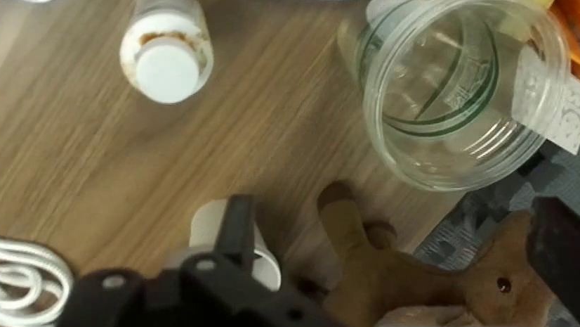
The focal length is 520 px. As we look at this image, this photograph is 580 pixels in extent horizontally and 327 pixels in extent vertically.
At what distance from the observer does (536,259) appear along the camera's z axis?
6.09 inches

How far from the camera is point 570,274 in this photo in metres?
0.14

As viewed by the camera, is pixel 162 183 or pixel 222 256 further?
pixel 162 183

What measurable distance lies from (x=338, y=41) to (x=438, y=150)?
103 millimetres

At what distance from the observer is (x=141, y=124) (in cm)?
32.7

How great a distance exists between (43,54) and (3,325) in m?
0.21

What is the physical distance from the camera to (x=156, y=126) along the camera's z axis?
0.33 metres

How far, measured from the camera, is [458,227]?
1.27 m

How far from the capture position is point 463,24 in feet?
0.88

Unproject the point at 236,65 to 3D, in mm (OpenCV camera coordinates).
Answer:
(-34, -62, 320)

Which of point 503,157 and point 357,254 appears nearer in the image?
point 503,157

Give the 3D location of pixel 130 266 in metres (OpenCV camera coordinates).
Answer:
(-0.116, 0.075, 0.380)

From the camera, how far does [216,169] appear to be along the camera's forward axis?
0.35 m

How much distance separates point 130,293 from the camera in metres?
0.10

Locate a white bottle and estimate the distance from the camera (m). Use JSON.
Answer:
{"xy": [167, 45], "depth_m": 0.212}

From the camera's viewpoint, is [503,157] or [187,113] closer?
[503,157]

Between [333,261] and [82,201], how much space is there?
195 millimetres

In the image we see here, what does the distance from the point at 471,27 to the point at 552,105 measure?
0.185 ft
